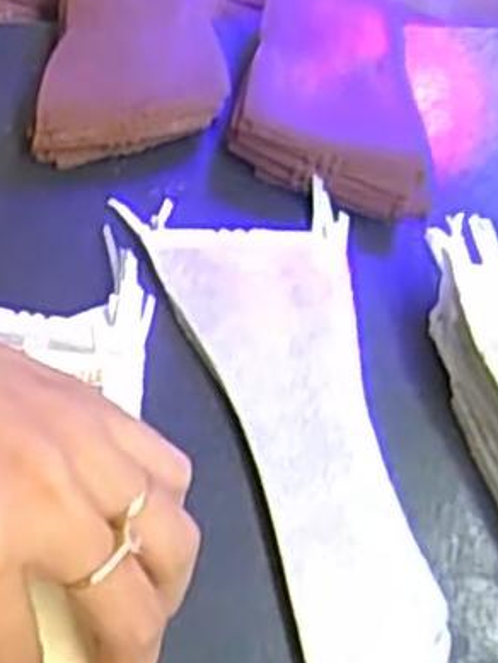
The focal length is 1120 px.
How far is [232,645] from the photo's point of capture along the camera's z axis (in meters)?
0.346

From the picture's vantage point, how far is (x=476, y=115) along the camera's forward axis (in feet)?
1.380

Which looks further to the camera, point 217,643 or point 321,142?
point 321,142

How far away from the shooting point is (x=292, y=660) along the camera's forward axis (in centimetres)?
34.7

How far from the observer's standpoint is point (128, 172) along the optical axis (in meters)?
0.399

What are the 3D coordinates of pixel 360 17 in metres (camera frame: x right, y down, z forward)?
(0.039, -0.111, 0.400)

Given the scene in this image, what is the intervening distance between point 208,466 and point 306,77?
5.46 inches

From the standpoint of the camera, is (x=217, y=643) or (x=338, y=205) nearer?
(x=217, y=643)

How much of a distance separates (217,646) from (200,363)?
0.300 ft

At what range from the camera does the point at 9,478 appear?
26.0 cm

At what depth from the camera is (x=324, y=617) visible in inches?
13.55

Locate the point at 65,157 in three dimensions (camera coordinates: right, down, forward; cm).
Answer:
(-6.4, -6.1, 39.0)

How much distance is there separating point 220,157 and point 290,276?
0.174 ft

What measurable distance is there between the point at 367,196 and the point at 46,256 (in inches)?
4.39

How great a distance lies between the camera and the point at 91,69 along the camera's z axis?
1.266 ft

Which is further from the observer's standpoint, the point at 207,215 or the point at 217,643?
the point at 207,215

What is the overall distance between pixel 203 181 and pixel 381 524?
13.5cm

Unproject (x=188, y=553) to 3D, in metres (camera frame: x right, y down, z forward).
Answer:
(-0.016, 0.057, 0.289)

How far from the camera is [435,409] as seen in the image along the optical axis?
1.246 ft

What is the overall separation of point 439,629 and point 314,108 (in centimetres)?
17.7

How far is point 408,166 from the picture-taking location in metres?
0.379
